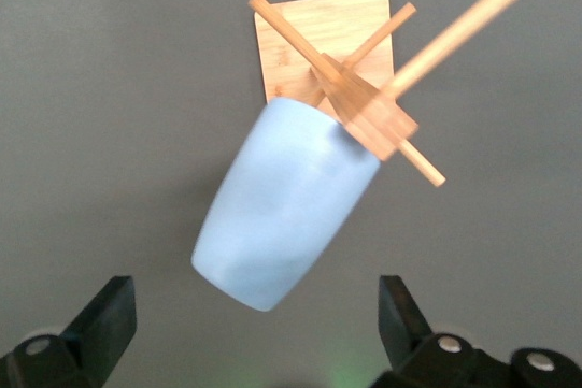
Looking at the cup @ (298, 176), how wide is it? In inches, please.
Looks like 2.8 inches.
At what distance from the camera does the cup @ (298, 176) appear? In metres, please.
About 0.220 metres from the camera.
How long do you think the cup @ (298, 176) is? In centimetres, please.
Roughly 11.1 centimetres at its longest.
